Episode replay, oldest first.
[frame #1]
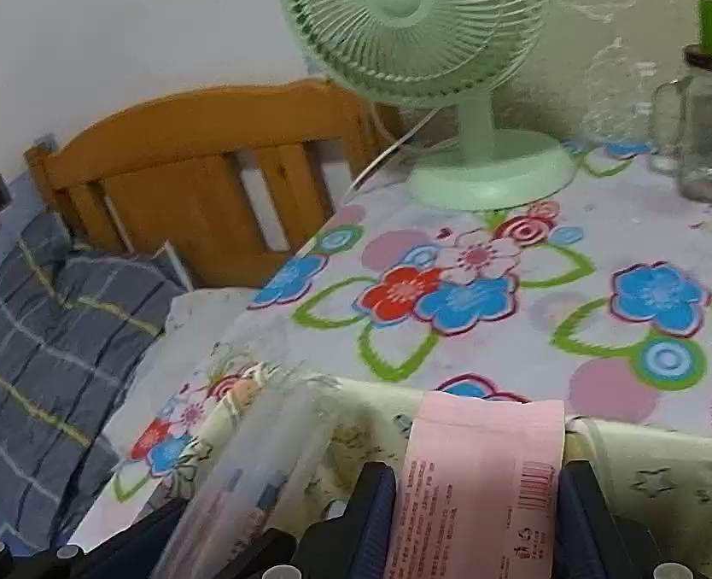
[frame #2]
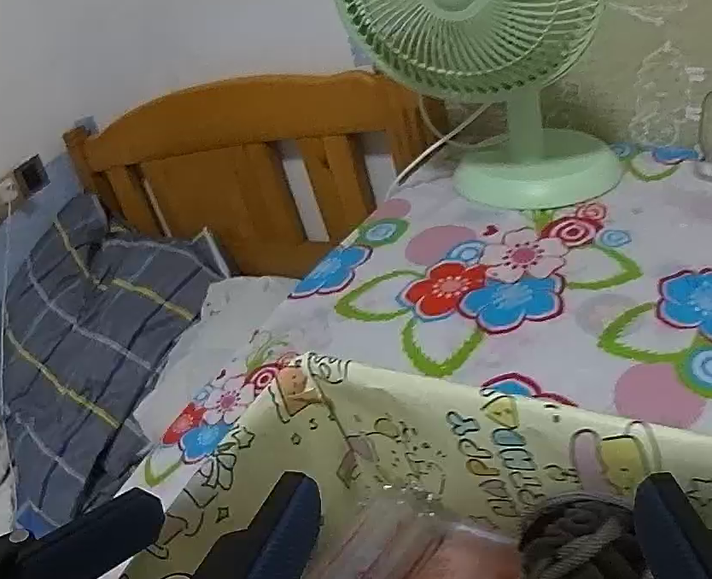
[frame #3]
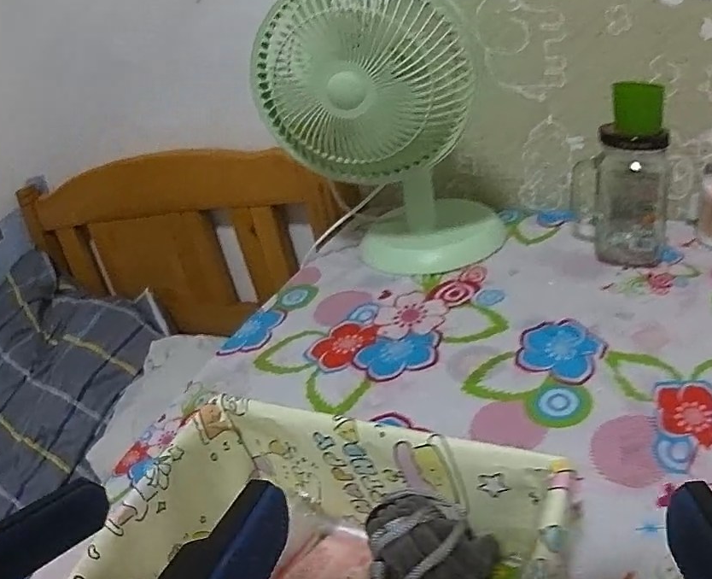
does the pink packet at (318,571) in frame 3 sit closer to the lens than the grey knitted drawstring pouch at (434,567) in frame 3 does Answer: No
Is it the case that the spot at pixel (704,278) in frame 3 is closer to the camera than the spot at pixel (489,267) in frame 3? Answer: Yes
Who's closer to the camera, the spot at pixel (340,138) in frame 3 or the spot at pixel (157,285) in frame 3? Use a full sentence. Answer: Measured from the camera, the closer of the spot at pixel (340,138) in frame 3 and the spot at pixel (157,285) in frame 3 is the spot at pixel (340,138) in frame 3.
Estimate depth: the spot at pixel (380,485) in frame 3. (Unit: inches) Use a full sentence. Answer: Seen from the camera, the spot at pixel (380,485) in frame 3 lies at a depth of 9.7 in.
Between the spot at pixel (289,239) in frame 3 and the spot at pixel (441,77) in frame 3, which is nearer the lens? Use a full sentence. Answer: Of the spot at pixel (441,77) in frame 3 and the spot at pixel (289,239) in frame 3, the one in front from the camera's view is the spot at pixel (441,77) in frame 3.
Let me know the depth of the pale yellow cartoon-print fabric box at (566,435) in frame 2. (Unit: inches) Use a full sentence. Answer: The photo places the pale yellow cartoon-print fabric box at (566,435) in frame 2 at a depth of 5.9 in.
